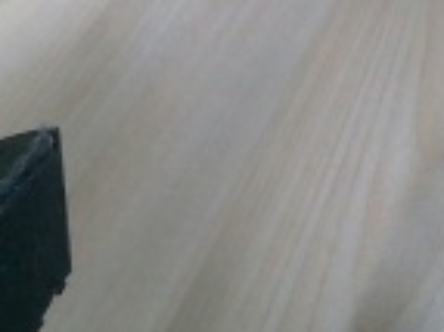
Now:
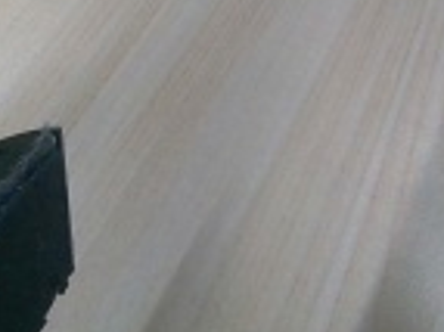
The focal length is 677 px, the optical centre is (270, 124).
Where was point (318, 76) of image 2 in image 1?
[230, 192]
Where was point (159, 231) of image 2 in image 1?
out of view
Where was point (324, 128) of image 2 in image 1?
[233, 252]
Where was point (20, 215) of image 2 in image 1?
on the gripper
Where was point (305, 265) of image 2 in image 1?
out of view
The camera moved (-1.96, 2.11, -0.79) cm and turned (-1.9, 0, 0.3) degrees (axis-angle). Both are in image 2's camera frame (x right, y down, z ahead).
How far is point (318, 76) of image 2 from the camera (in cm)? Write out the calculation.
Same point in image 1: (230, 192)
Lens distortion: small
With the camera's turn undone = (230, 192) rotated by (1.9, 0, -0.3) degrees = (230, 170)
Parallax in y = 170 - 76 = 94 px
Pixels from centre = 170 - 124 = 46 px
Depth = (focal length × move down - pixels from centre × move ahead) / parallax = (677 × 2.11 - 46 × (-0.79)) / 94 = (1428.47 - (-36.34)) / 94 = 1464.81 / 94 = 15.6 cm
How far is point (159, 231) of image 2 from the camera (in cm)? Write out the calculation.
Same point in image 1: out of view, so can't triangulate
Depth ≈ 13.6 cm
